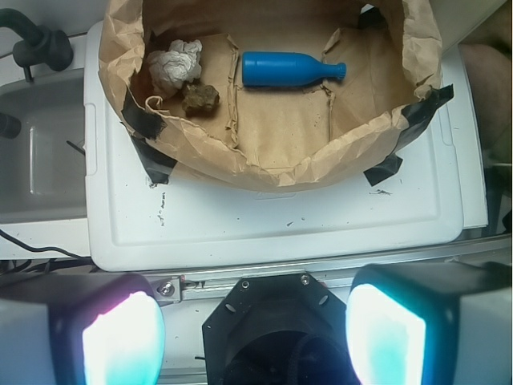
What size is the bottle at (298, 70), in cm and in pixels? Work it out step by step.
True size ~ 11.0 cm
Edge pixels: (242, 69), (347, 72)
Size in pixels = sqrt((347 - 242)**2 + (72 - 69)**2) = 105 px
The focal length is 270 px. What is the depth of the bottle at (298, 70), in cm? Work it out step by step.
Distance from the camera = focal length * true size / size in pixels = 270 * 11.0 / 105 = 28.3 cm
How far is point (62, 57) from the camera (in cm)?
29.2
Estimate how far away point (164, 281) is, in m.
0.271
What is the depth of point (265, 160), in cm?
28.1
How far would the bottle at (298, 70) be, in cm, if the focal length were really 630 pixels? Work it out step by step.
Distance from the camera = focal length * true size / size in pixels = 630 * 11.0 / 105 = 66.0 cm
